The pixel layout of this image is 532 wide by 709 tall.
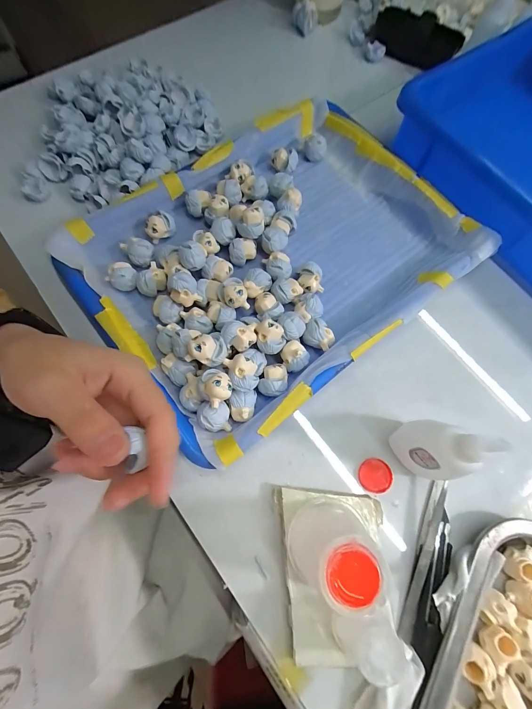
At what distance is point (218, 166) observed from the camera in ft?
0.968

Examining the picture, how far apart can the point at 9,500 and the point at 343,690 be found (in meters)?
0.244

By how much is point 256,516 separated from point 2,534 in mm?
161

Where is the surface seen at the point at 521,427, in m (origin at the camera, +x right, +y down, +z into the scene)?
(0.220, 0.062, 0.257)

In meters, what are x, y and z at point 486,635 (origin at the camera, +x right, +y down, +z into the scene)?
(0.149, 0.190, 0.202)

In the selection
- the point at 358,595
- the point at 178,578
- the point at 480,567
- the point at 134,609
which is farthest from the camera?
the point at 178,578

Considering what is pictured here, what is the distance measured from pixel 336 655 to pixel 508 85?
59.3 centimetres

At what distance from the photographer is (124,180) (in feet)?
0.955

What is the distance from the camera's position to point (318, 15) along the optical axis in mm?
409

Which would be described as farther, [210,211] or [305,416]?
[210,211]

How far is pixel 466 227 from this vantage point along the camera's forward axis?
0.286m

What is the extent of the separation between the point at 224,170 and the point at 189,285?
144 mm

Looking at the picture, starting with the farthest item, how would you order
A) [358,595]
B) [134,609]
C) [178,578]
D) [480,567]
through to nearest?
[178,578] > [134,609] > [480,567] > [358,595]

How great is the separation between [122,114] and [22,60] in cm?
132.2

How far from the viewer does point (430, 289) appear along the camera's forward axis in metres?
0.261

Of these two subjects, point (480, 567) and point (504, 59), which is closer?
point (480, 567)

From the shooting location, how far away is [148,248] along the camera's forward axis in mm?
272

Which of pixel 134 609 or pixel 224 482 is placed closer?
pixel 224 482

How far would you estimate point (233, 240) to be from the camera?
0.899 feet

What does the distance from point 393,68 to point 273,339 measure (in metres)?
0.454

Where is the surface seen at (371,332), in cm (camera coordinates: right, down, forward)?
(8.6, -1.8, 24.5)

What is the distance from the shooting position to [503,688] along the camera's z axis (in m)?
0.190

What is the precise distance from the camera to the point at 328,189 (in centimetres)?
31.6
